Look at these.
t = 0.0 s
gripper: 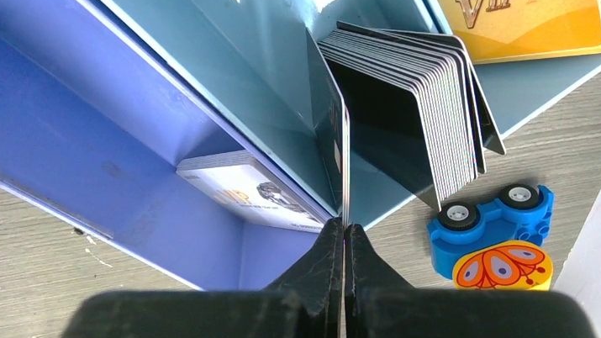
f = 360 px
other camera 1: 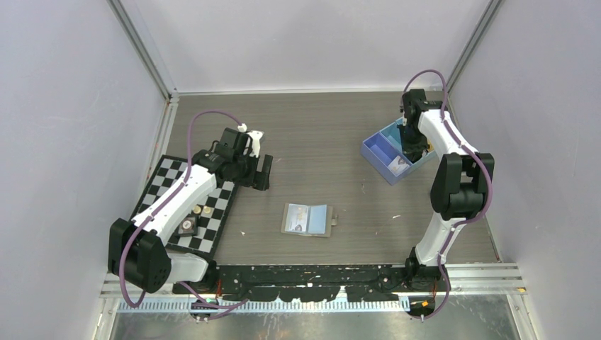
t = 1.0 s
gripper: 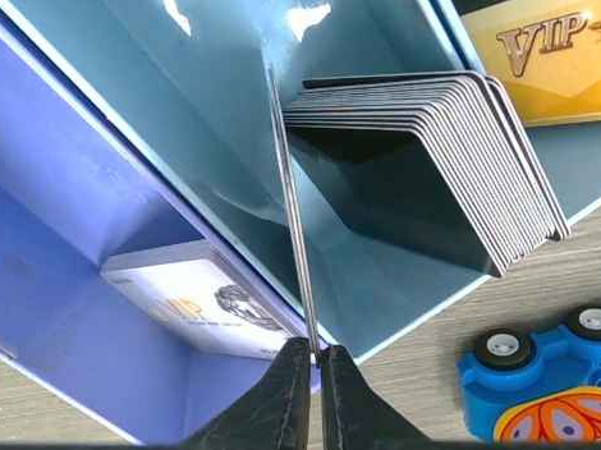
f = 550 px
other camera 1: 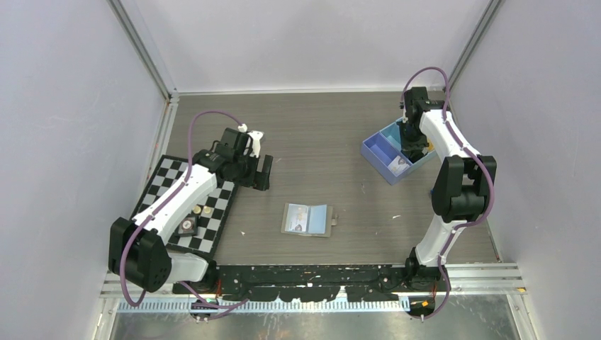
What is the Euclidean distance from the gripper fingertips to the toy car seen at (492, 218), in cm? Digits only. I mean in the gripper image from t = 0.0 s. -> 15.6
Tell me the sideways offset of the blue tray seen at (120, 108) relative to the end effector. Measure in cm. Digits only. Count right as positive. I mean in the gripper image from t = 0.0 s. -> -11.5
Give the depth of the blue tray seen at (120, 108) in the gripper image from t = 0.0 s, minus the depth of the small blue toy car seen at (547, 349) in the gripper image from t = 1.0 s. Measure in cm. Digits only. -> -8.6
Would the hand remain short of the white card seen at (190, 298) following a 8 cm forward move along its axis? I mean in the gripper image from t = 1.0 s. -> no
